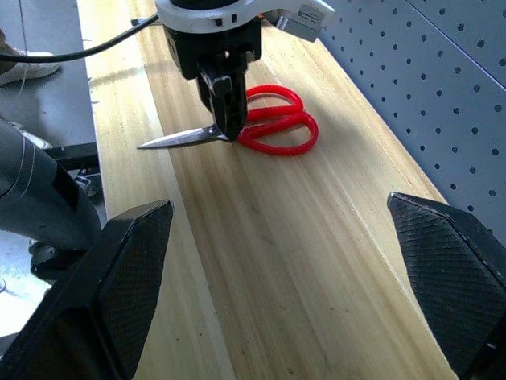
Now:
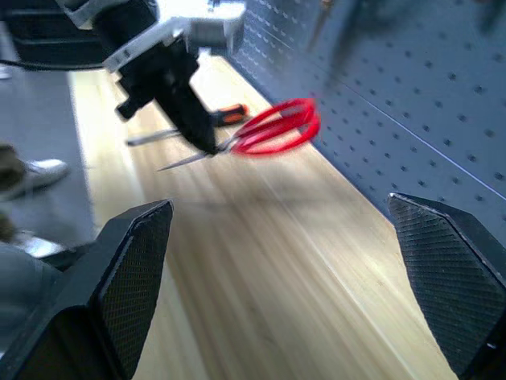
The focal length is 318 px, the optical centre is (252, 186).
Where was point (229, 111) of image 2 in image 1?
hidden
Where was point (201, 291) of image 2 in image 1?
[199, 184]
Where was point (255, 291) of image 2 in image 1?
[255, 193]
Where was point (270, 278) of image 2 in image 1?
[272, 184]
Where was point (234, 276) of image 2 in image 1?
[235, 175]
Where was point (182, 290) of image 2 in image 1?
[179, 180]
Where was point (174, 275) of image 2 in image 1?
[173, 165]
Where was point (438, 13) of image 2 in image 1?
out of view
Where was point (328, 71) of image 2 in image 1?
out of view
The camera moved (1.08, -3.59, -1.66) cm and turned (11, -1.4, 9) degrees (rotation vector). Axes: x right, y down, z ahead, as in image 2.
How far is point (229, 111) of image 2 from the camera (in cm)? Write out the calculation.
Same point in image 1: hidden, so can't triangulate
Depth by eye: about 46.2 cm
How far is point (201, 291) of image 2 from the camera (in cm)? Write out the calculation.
Same point in image 1: (199, 184)
Lens distortion: small
With the camera's turn undone = (199, 184) rotated by (-11, 1.4, -9) degrees = (211, 253)
Parallax in y = 253 - 291 = -38 px
Pixels from centre = 253 - 186 = 67 px
Depth = (focal length * move down - pixels from centre * move ahead) / parallax = (318 * (-3.59) - 67 * (-1.66)) / (-38) = (-1141.62 - (-111.22)) / (-38) = -1030.4 / (-38) = 27.1 cm
